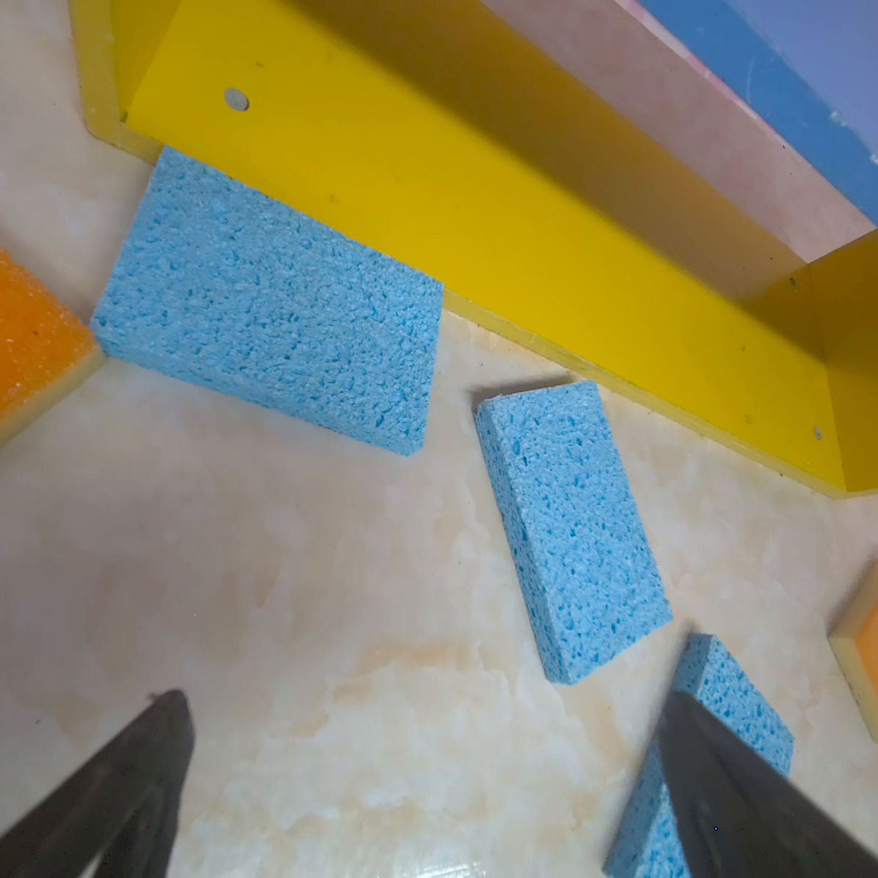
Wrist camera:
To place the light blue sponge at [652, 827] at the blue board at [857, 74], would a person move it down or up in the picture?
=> Up
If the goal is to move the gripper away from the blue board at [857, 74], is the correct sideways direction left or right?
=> Left
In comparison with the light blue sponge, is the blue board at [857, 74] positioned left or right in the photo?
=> Right
